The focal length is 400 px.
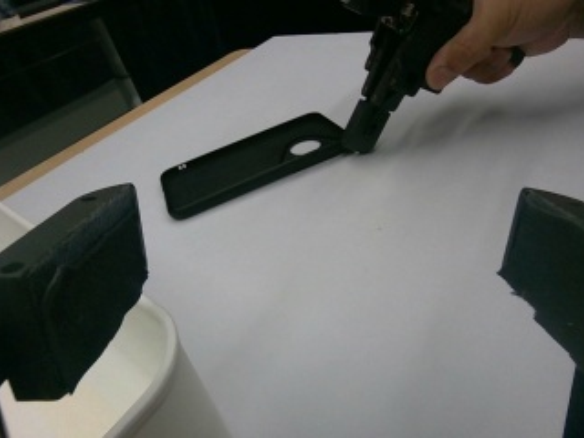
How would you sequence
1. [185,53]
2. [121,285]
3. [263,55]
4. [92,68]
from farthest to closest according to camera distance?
[185,53] → [92,68] → [263,55] → [121,285]

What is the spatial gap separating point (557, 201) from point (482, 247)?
162 mm

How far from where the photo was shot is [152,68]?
2321mm

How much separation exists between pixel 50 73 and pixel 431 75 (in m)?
1.918

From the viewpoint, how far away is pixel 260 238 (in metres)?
0.282

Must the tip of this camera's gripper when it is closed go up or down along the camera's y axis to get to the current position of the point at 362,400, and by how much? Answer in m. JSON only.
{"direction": "down", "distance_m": 0.080}

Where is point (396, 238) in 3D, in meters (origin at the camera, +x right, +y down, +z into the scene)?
(0.067, 0.012, 0.253)

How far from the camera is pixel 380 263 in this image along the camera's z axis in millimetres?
239

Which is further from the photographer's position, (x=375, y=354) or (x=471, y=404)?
(x=375, y=354)

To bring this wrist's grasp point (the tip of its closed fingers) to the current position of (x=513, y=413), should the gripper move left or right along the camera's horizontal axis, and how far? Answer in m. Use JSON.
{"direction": "right", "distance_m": 0.080}

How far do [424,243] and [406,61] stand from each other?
0.128 metres

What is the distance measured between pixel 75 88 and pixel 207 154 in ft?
5.682

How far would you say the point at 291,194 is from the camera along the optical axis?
317 mm

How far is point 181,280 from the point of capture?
0.871 ft

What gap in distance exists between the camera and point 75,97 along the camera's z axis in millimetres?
1761

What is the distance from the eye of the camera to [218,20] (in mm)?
1491

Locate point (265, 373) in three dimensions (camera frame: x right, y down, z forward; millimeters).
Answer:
(-13, 77, 199)

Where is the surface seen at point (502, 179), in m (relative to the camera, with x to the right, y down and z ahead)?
(0.148, -0.027, 0.275)

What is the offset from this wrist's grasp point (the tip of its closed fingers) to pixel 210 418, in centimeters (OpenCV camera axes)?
(-3.8, 6.5, 2.0)

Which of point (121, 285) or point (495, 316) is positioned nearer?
point (121, 285)

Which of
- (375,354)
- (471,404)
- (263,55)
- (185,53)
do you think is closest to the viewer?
(471,404)

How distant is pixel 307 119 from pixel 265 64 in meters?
0.236

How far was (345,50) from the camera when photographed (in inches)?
22.48

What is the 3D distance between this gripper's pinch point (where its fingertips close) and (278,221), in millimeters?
182

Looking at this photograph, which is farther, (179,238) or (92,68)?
(92,68)

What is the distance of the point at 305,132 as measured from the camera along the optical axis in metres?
0.388

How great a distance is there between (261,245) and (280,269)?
2.9 cm
